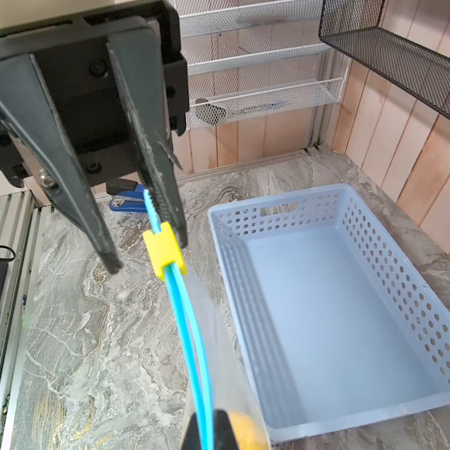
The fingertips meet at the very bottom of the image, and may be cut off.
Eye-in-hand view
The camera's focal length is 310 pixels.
In this image, is the light blue perforated basket at 358,353 less than 20 cm from the tips of the fingers?
No
